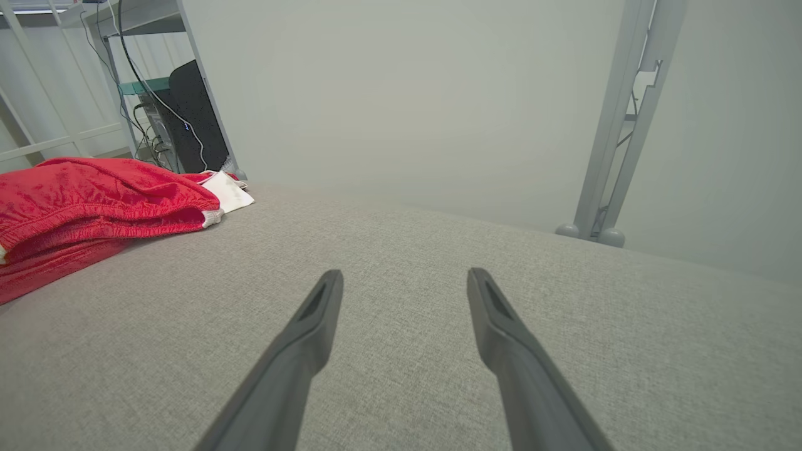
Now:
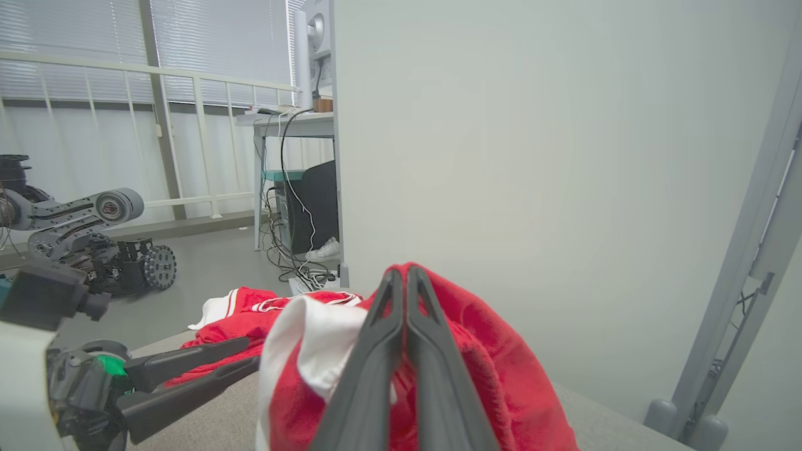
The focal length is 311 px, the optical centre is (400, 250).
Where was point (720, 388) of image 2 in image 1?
[615, 199]
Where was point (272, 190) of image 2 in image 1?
[139, 109]
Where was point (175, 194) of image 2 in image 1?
[23, 140]
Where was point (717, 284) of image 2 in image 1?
[608, 88]
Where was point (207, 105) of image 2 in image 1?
[21, 14]
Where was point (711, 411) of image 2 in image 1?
[609, 224]
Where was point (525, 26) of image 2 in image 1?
out of view
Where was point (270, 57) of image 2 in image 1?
out of view
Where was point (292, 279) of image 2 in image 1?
hidden
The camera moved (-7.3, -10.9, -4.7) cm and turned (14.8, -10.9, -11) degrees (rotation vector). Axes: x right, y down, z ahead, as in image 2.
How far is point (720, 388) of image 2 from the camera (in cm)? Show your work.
In image 1: (615, 199)
Lens distortion: too large to triangulate
Estimated depth ~ 48.3 cm
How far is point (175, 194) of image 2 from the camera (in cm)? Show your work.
In image 1: (23, 140)
Lens distortion: too large to triangulate
Estimated depth ~ 249.1 cm
